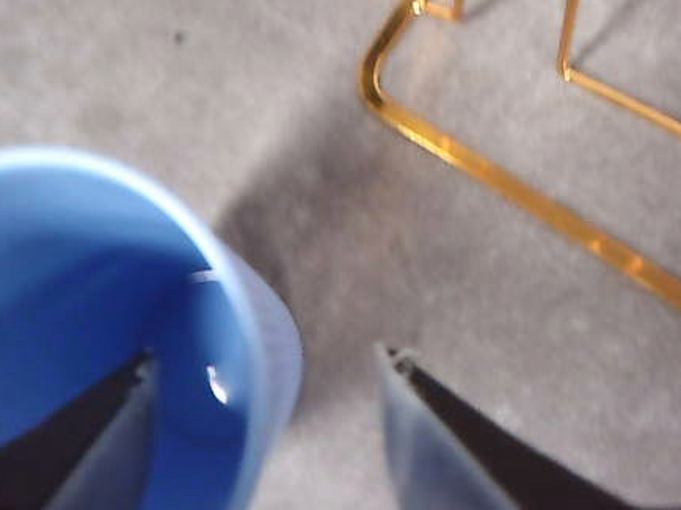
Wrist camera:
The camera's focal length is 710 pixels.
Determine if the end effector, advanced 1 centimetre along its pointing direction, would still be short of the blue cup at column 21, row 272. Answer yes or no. yes
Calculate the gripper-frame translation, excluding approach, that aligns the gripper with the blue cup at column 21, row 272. left 5.7 centimetres, up 0.7 centimetres
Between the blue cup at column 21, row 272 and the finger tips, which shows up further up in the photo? the blue cup at column 21, row 272
